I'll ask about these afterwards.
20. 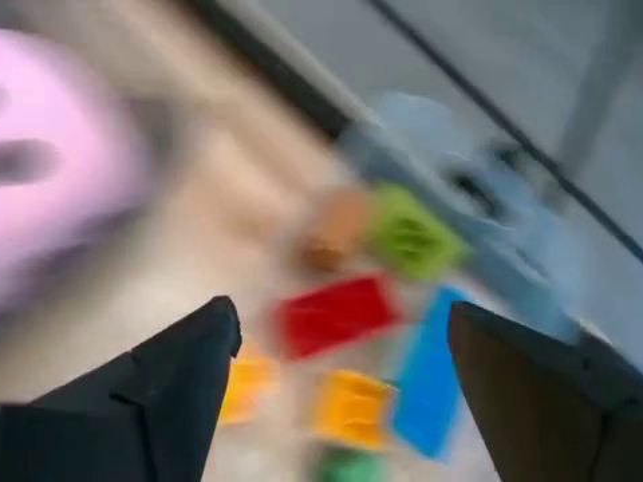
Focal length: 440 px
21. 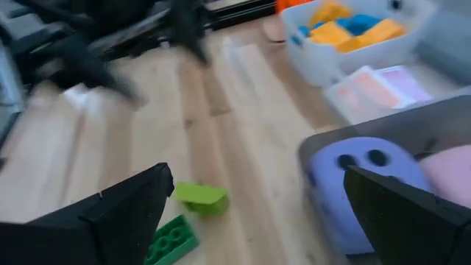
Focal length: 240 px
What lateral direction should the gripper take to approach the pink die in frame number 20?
left
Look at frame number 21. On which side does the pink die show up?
right
